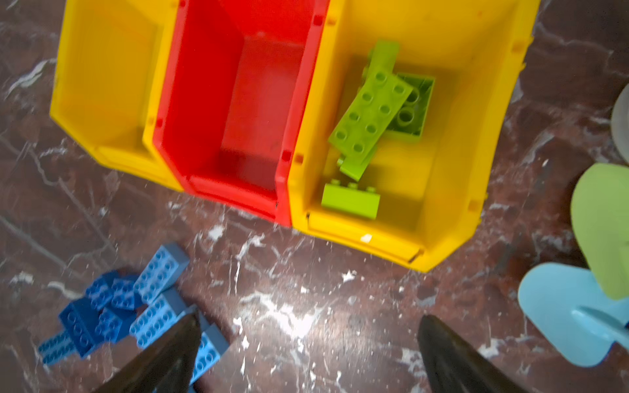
In the camera image, is it false that the light blue lego at (x=169, y=262) isn't on the lime green lego at (x=352, y=201)'s right? -> no
If the picture were gradually cropped from its left side, which of the light blue lego at (x=169, y=262) or the lime green lego at (x=352, y=201) would survive longer? -> the lime green lego
Which has less clearance from the photo's top edge, the light blue lego at (x=169, y=262) or the lime green lego at (x=352, y=201)? -> the lime green lego
